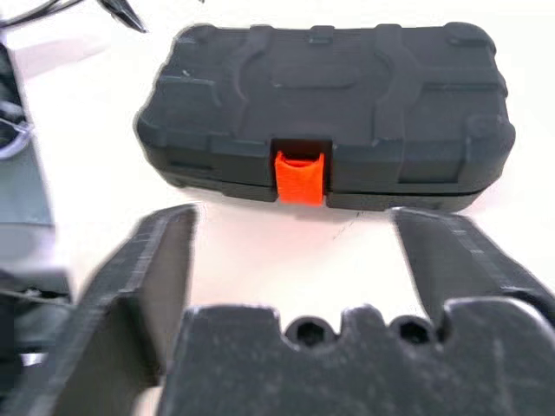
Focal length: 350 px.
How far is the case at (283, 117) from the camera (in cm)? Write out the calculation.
True size ≈ 21.2 cm
Edges: (136, 119), (507, 115)
Size in the image = √((507 − 136)² + (119 − 115)²) = 371 px
Distance from the camera = focal length × true size / size in the image = 350 × 21.2 / 371 = 20.0 cm
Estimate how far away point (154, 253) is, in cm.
6.8
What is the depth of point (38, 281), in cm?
39.8
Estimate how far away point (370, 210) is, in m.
0.208
